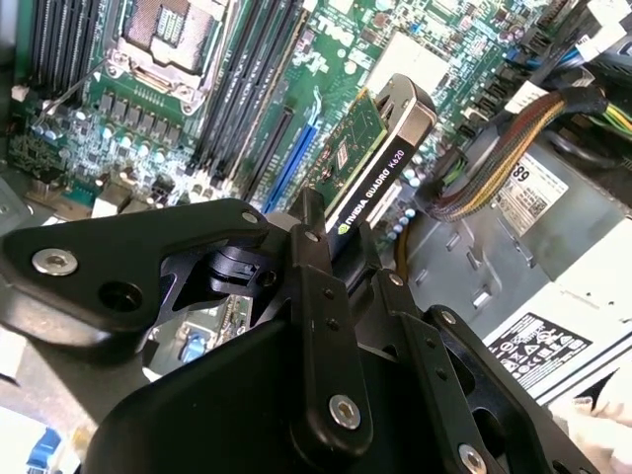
**Question:** Compute the depth of the gpu at (x=370, y=163) in camera coordinates. Reply in plain English.
**Answer:** Approximately 12.6cm.

**Question:** How much more remote from the camera is the surface at (x=403, y=217) than the surface at (x=431, y=92)? Reply in plain English.
**Answer:** It's 5.5cm deeper.

**Question:** The surface at (x=564, y=390) nearer to the lens than the surface at (x=157, y=249)? Return a boolean.
**Answer:** false

**Question:** How far apart, point to point, are the surface at (x=415, y=294) and the gpu at (x=370, y=163)? Reply in plain English.
**Answer:** It comes to 19.9cm.

**Question:** What's the range from the camera to the surface at (x=415, y=294)? Reply in plain English.
**Answer:** That's 30.2cm.

**Question:** Give the depth of the surface at (x=344, y=34) relative to the camera. Reply in plain English.
**Answer:** Roughly 26.4cm.

